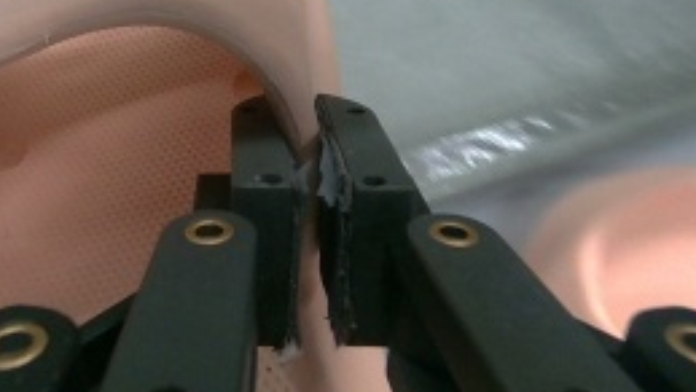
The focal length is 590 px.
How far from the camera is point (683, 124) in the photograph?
0.741 feet

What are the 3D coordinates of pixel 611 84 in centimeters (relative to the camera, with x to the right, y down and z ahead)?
(9.6, -4.2, 23.0)

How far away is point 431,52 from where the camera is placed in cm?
22.7

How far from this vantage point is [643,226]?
153mm

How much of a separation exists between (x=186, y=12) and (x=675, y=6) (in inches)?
9.42

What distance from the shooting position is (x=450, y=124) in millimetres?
209

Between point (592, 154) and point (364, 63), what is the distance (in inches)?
3.33

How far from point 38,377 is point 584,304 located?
0.12 m

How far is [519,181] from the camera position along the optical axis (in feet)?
0.66

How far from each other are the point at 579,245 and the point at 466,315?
0.303 ft

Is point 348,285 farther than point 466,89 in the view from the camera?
No

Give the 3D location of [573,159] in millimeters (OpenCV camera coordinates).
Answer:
(75, -13, 209)

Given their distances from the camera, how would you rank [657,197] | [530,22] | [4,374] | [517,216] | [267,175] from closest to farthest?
[4,374] < [267,175] < [657,197] < [517,216] < [530,22]

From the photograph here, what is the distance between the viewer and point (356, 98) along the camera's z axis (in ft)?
0.69

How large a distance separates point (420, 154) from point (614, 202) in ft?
0.21

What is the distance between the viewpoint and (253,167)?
8.8cm

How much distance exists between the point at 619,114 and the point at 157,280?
19.9cm

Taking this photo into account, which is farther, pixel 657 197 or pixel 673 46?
pixel 673 46

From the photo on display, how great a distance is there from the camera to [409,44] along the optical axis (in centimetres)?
22.8

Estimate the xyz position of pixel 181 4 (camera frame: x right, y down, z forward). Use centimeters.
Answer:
(-2.7, -3.2, 9.1)

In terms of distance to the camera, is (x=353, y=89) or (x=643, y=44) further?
(x=643, y=44)

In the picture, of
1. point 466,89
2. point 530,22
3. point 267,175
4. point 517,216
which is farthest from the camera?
point 530,22

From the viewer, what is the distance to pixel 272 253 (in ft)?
0.28
